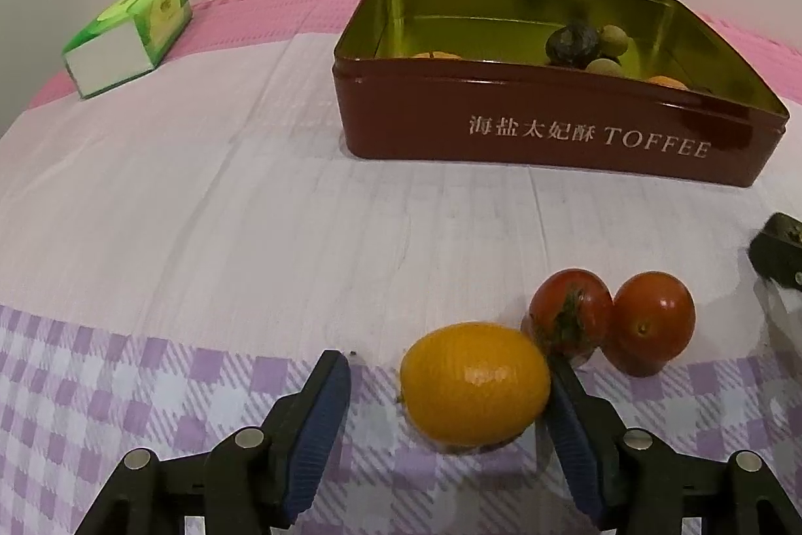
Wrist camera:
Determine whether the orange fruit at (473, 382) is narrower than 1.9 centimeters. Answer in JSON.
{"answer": false}
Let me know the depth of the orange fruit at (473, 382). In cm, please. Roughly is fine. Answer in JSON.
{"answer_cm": 9}
